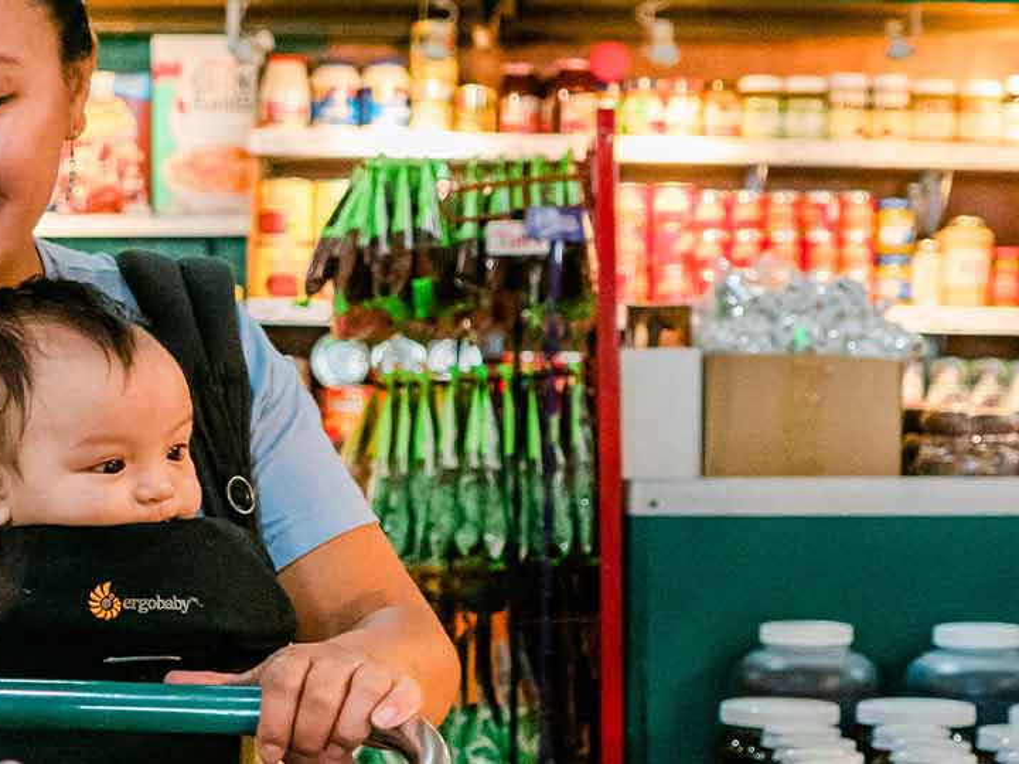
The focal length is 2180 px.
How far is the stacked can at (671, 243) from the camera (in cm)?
468.8
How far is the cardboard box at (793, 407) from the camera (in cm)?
306.2
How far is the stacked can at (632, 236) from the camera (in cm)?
469.1
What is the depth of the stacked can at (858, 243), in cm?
475.8
